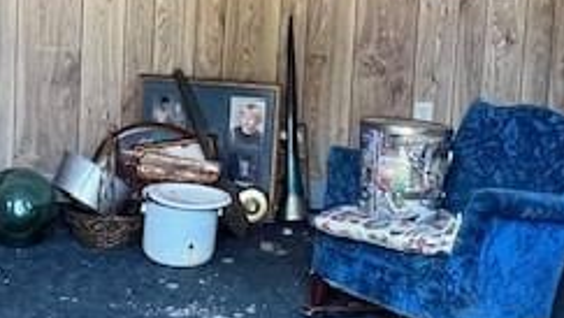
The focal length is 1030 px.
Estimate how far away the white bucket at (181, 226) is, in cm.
332.8
